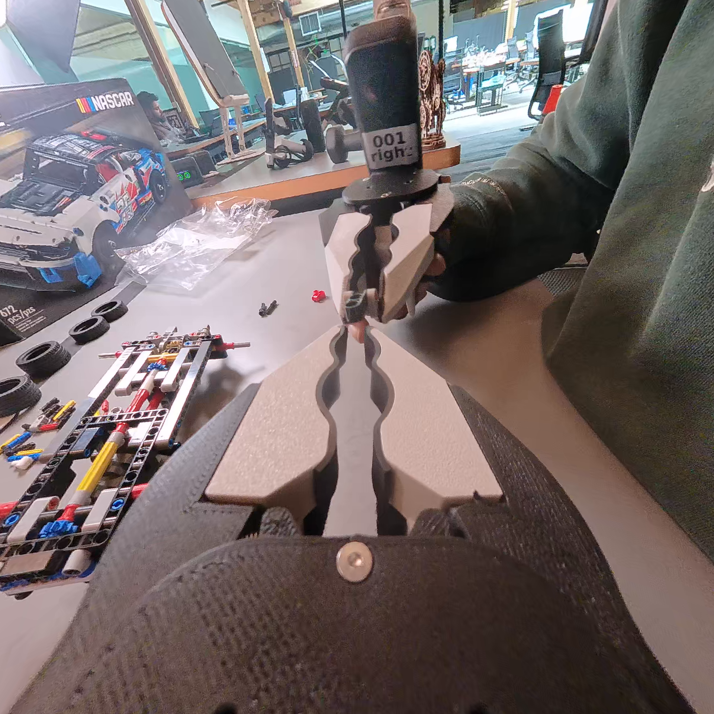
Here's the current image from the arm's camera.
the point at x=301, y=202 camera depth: 65.5 centimetres
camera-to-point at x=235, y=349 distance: 32.6 centimetres
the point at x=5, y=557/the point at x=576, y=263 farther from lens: the point at x=576, y=263
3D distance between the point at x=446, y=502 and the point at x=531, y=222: 32.7 centimetres
